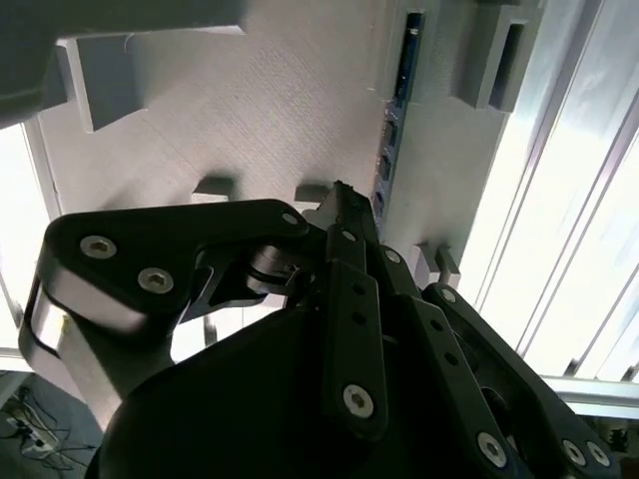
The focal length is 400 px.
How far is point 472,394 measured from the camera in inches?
3.11

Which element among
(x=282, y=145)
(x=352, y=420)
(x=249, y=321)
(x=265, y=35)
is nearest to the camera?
(x=352, y=420)

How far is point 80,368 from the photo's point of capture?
7.4 centimetres

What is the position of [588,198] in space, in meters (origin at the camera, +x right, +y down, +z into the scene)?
(0.136, -0.019, 0.197)

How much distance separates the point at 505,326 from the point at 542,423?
17.1cm

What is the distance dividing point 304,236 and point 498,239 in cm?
13.7

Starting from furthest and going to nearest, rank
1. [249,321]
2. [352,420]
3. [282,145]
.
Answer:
1. [249,321]
2. [282,145]
3. [352,420]

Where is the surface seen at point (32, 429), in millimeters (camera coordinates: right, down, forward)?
(-1208, 817, 1652)

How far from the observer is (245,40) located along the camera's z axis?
15.9 centimetres

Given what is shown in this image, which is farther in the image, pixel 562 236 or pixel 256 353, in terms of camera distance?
pixel 562 236

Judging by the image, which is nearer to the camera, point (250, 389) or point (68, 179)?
point (250, 389)

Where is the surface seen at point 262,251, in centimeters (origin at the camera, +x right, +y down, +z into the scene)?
(-1.6, 0.4, 11.1)

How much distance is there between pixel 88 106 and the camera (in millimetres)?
135

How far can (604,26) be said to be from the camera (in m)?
0.16

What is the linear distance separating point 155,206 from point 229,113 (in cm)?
6.2

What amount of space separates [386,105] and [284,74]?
1.79 inches

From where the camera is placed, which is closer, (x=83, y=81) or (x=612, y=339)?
(x=83, y=81)

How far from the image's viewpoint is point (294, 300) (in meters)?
0.11

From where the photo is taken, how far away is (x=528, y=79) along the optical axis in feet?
0.56

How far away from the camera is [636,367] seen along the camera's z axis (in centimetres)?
25.9

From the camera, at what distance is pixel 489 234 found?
0.685ft

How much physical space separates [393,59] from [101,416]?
136 mm

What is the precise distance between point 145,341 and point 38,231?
0.18 meters
